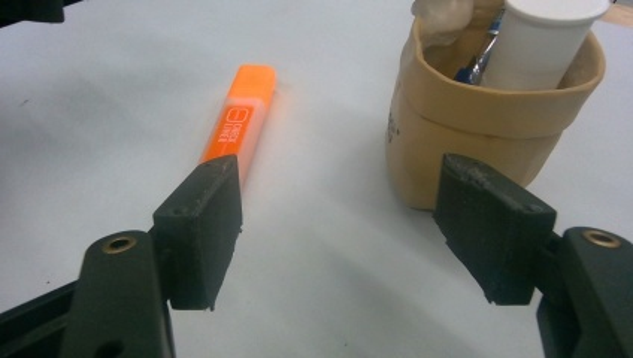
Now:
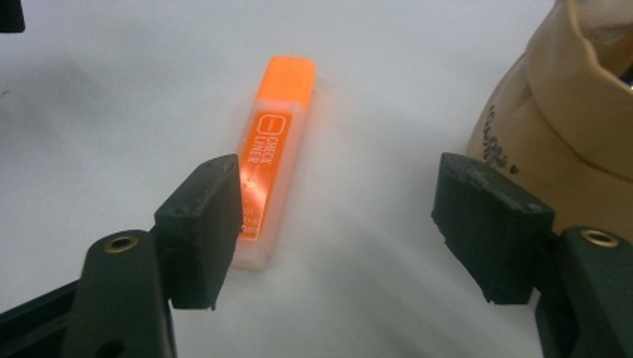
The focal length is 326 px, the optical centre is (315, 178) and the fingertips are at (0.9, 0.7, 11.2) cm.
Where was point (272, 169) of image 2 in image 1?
[236, 147]
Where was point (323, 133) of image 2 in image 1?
[281, 123]
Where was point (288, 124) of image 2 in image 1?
[250, 114]
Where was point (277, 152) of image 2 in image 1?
[240, 135]
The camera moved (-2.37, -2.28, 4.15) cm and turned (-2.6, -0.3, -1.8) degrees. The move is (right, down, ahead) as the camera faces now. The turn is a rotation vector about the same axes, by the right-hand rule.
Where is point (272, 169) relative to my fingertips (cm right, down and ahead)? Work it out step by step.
Match in image 1: (236, 147)
Lens distortion: small
Corrected for the turn = (236, 147) rotated by (2.6, 0.3, 1.8) degrees = (239, 130)
Disparity in y = 130 − 169 = -39 px
Pixels from centre = 130 − 178 = -48 px
Depth = (focal length × move down − pixels from centre × move ahead) ÷ disparity = (326 × (-2.28) − (-48) × 4.15) ÷ (-39) = (-743.28 − (-199.2)) ÷ (-39) = -544.08 ÷ (-39) = 14.0 cm
Right of the camera = (x − centre x) × depth ÷ focal length = (272 − 315) × 14.0 ÷ 326 = -1.8 cm
Down from the camera = (y − centre y) × depth ÷ focal length = (169 − 178) × 14.0 ÷ 326 = -0.4 cm
Offset = (right, down, depth) − fingertips = (-1.8, -0.4, 14.0) − (0.9, 0.7, 11.2) = (-2.7, -1.1, 2.8) cm
If I closed now, would that point be between the fingertips? no
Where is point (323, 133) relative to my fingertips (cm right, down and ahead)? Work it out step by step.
Match in image 1: (281, 123)
Lens distortion: small
Corrected for the turn = (281, 123) rotated by (2.6, 0.3, 1.8) degrees = (284, 107)
Disparity in x = 284 − 323 = -39 px
Pixels from centre = 284 − 315 = -31 px
Depth = (focal length × move right − pixels from centre × move ahead) ÷ disparity = (326 × (-2.37) − (-31) × 4.15) ÷ (-39) = (-772.62 − (-128.65)) ÷ (-39) = -643.97 ÷ (-39) = 16.5 cm
Right of the camera = (x − centre x) × depth ÷ focal length = (323 − 315) × 16.5 ÷ 326 = 0.4 cm
Down from the camera = (y − centre y) × depth ÷ focal length = (133 − 178) × 16.5 ÷ 326 = -2.3 cm
Offset = (right, down, depth) − fingertips = (0.4, -2.3, 16.5) − (0.9, 0.7, 11.2) = (-0.5, -3.0, 5.3) cm
If I closed now, would that point be between the fingertips? no
